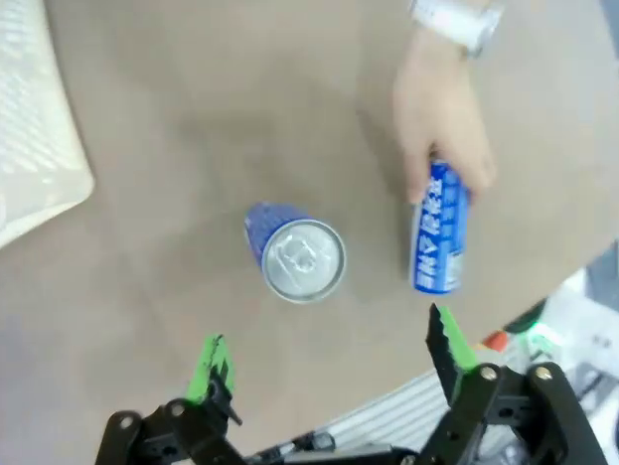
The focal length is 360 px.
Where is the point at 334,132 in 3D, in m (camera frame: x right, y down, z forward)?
(0.025, -0.099, 0.346)

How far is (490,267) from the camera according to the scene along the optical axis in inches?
16.82

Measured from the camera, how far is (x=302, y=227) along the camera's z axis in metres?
0.219

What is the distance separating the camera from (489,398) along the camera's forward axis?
82mm

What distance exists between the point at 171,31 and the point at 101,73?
3.03 inches

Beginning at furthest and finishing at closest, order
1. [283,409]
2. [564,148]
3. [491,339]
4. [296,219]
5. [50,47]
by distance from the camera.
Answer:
1. [491,339]
2. [564,148]
3. [283,409]
4. [50,47]
5. [296,219]

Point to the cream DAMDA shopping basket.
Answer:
(30, 145)

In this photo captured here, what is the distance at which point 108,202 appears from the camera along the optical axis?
30.2cm

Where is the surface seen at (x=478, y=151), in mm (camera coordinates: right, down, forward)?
(148, -71, 287)

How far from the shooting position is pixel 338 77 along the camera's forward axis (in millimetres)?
337

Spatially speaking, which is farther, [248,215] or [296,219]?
[248,215]

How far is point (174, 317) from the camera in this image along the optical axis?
33.6 cm

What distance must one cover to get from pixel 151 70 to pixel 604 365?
79.3cm

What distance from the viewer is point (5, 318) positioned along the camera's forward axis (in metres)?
0.284

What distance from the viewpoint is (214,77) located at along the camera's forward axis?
307mm

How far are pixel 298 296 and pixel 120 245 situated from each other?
0.195 m

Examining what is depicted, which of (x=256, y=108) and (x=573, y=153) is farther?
(x=573, y=153)

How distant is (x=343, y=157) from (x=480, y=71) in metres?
0.216
